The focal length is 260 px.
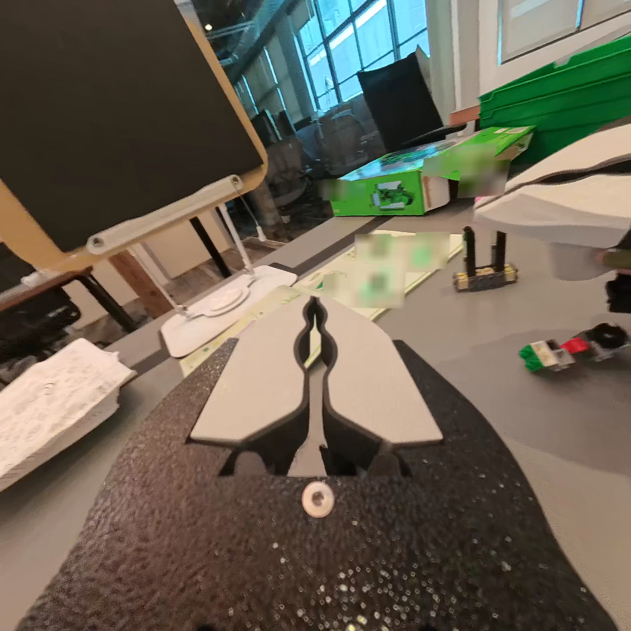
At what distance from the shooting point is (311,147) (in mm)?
3515

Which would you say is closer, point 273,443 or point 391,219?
point 273,443

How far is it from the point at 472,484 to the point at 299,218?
3.486 meters

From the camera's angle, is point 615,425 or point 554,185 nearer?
point 554,185

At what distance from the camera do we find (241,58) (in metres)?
4.945

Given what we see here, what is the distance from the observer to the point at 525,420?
0.525 ft

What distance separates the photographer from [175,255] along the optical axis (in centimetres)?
346.3

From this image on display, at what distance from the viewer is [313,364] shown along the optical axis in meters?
0.264

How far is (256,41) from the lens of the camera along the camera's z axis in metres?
4.719

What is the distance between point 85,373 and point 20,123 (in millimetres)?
287

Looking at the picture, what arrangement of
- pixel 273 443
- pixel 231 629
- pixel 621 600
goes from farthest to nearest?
pixel 621 600 > pixel 273 443 > pixel 231 629

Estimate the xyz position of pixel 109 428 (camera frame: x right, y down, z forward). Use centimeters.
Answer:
(-23.0, 12.7, 29.6)

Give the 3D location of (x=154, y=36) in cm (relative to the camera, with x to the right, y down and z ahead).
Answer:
(-20.7, -35.9, 34.0)

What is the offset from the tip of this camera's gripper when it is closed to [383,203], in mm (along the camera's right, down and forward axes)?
(133, -212, 376)

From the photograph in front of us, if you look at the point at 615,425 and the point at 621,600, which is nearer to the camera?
the point at 621,600

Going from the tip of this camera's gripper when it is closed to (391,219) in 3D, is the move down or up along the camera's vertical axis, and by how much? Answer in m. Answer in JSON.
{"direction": "up", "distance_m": 0.179}

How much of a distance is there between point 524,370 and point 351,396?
175 millimetres

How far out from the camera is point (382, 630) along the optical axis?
3.6 cm

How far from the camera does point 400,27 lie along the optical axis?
377.0cm

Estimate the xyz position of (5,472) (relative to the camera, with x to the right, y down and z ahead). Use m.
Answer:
(-0.262, 0.132, 0.223)

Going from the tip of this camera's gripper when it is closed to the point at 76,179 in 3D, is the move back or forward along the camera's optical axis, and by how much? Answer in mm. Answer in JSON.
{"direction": "forward", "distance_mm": 169}

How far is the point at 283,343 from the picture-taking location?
0.094 m

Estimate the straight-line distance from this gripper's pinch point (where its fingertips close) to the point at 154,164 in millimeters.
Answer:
345

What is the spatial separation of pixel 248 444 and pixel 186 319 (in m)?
0.447

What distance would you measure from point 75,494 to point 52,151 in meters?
0.364

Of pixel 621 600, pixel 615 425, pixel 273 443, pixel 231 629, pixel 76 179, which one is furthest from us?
pixel 76 179

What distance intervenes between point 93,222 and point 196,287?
2.781 meters
